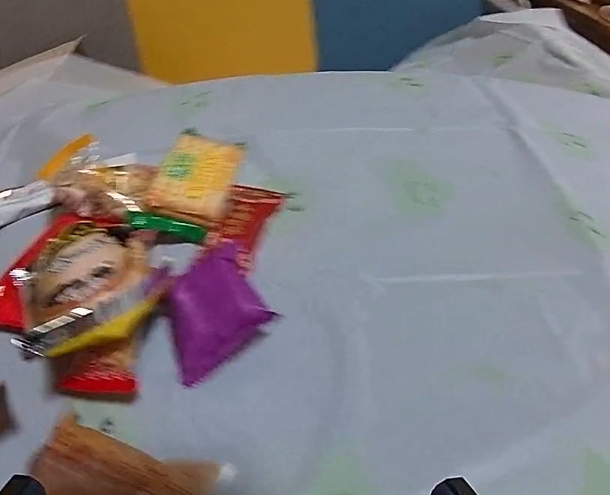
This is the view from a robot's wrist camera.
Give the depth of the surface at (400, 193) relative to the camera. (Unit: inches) 12.2
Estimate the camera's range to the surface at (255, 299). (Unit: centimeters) 21.7
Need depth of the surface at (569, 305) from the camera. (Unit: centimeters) 23.4
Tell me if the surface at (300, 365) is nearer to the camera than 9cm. no
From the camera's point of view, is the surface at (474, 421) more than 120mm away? yes
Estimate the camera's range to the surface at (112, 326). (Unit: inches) 7.2
